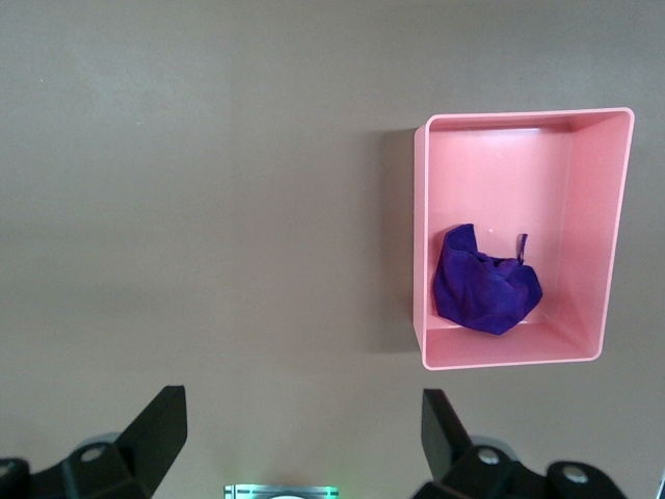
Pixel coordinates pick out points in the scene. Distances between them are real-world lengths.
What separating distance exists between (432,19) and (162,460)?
56.1 cm

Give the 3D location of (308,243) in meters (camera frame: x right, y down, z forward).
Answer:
(-0.039, -0.011, 0.583)

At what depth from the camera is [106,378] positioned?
62.7 centimetres

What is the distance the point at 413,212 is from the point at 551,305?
267 millimetres

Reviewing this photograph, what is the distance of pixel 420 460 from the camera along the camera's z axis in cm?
68.4

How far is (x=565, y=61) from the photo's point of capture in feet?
1.741

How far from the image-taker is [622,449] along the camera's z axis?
69.0 centimetres

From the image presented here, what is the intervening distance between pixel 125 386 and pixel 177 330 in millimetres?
133

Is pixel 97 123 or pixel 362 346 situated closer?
pixel 97 123

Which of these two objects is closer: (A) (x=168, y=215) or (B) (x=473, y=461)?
(B) (x=473, y=461)

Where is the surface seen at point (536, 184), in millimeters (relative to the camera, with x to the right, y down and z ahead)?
(288, -95, 571)

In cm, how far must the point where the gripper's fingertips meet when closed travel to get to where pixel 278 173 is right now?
43.2

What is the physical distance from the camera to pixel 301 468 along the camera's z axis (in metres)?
0.682

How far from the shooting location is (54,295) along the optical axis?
590 mm

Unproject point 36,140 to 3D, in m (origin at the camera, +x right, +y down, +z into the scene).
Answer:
(-0.401, -0.148, 0.535)

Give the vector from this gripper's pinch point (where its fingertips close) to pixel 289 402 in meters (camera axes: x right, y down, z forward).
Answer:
(-0.063, 0.186, 0.485)

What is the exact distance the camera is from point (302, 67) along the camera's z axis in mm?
523

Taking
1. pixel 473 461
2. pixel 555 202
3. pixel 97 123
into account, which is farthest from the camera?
pixel 555 202

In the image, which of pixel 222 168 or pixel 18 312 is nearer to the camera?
pixel 222 168

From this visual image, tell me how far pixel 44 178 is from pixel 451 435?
0.630 m

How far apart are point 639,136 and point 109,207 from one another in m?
0.749

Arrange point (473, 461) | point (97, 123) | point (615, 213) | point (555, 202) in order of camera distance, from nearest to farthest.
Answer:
1. point (473, 461)
2. point (615, 213)
3. point (97, 123)
4. point (555, 202)

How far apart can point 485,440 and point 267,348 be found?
1.316 feet

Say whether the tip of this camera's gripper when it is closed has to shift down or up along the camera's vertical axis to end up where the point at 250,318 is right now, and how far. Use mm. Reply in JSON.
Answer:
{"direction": "down", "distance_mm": 42}

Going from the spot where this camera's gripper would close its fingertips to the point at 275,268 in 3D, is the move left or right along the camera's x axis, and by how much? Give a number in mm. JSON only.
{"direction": "left", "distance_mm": 76}

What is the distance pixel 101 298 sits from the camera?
59.3 centimetres

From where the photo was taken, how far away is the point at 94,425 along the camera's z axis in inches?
25.53
